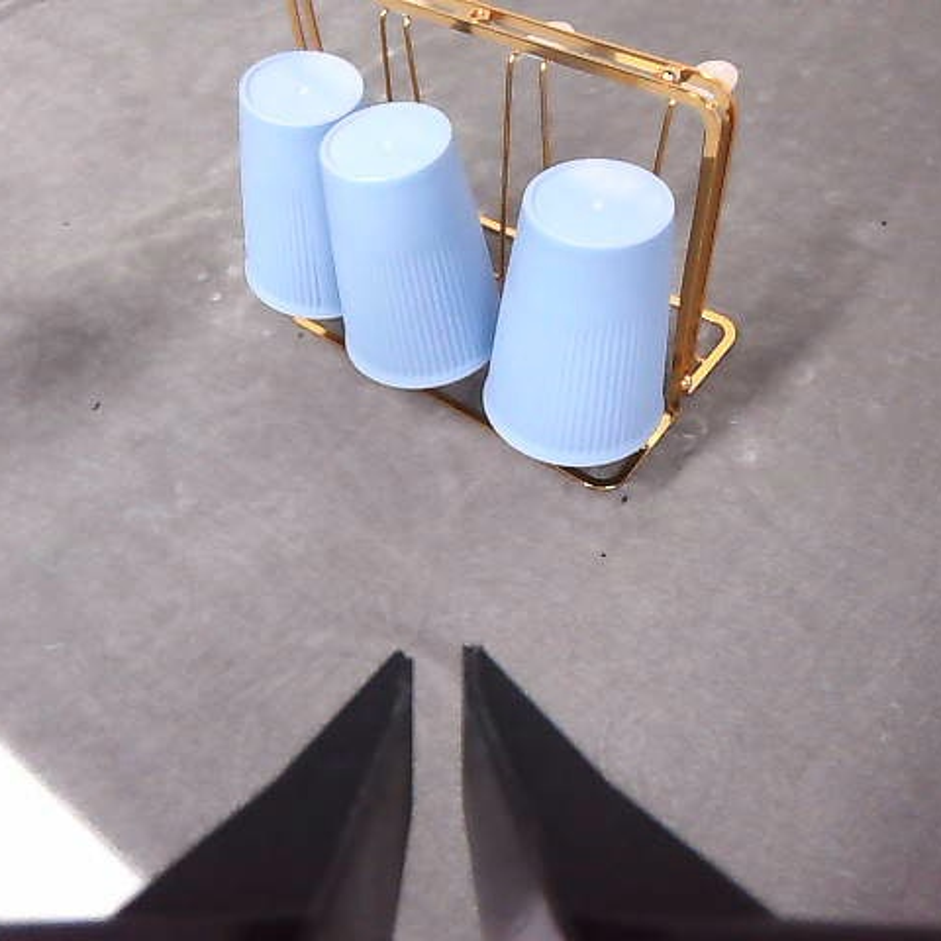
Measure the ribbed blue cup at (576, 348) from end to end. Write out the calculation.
Actual size ~ 12.3 cm
Opposite edges: (570, 465), (588, 160)
Apparent size = sqrt((588 - 570)**2 + (465 - 160)**2) = 306 px
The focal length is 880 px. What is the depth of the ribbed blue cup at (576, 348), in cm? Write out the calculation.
Depth = focal length * actual size / apparent size = 880 * 12.3 / 306 = 35.4 cm
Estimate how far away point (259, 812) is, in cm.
8.1
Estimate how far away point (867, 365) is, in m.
0.447
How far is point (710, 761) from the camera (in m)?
0.347
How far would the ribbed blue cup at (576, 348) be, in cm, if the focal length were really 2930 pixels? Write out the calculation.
Depth = focal length * actual size / apparent size = 2930 * 12.3 / 306 = 117.8 cm
